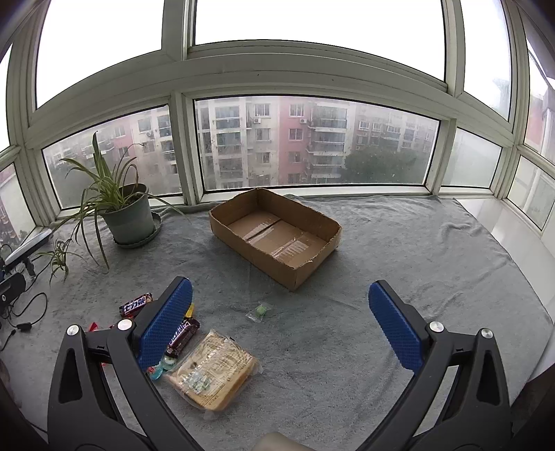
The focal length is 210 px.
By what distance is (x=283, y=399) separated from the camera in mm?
209

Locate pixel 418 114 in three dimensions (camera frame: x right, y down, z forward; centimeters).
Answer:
(47.8, -35.8, 55.2)

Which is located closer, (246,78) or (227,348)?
(227,348)

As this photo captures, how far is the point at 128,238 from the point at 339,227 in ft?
1.617

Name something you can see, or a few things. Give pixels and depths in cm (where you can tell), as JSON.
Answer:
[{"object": "empty cardboard box", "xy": [274, 236], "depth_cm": 49.1}, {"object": "white sill", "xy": [502, 226]}, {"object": "small green sweet", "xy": [259, 310], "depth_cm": 32.6}, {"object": "tan bread pack", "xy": [213, 375], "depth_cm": 20.6}]

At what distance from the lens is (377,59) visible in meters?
0.423

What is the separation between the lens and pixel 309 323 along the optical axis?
1.026ft

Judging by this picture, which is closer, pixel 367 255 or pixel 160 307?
pixel 160 307

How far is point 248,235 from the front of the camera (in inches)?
19.22

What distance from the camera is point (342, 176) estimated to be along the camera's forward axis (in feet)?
2.170

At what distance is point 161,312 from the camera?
0.249ft

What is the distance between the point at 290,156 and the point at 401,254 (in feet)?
1.322

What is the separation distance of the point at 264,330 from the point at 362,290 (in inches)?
7.64

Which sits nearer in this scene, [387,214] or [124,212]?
[124,212]

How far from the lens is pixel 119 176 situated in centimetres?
38.9

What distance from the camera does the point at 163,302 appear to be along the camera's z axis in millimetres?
82

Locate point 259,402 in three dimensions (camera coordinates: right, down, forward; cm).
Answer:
(-2.5, 24.2, 20.4)

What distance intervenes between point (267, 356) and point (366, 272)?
254 mm
